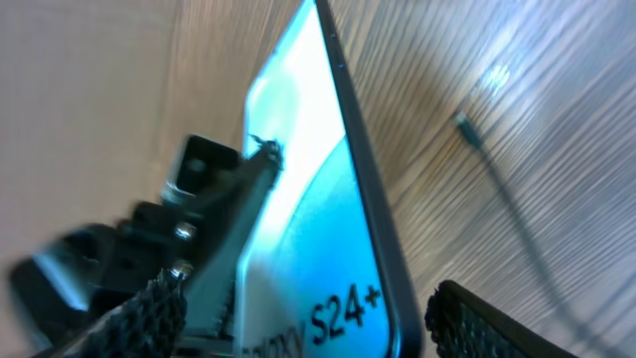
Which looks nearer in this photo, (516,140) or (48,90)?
(516,140)

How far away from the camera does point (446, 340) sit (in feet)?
0.287

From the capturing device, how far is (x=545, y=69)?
0.225 metres

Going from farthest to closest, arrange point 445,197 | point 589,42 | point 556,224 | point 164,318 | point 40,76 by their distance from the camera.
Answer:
point 40,76 > point 445,197 > point 556,224 > point 589,42 > point 164,318

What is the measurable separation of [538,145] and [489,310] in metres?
0.213

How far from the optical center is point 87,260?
7.94 inches

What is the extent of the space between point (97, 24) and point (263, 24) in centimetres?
20.3

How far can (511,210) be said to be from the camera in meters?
0.256

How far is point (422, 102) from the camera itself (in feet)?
0.912

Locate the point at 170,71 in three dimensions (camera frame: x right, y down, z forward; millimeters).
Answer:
(-215, -158, 477)

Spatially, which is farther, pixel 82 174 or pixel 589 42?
pixel 82 174

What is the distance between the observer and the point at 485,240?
27.2 centimetres

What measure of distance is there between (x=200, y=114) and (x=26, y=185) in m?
0.251

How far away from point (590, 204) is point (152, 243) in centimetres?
28.4

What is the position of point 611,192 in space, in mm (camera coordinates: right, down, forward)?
(203, 10, 219)

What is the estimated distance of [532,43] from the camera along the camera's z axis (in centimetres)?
22.5

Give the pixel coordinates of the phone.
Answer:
(297, 229)

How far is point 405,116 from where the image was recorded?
289mm
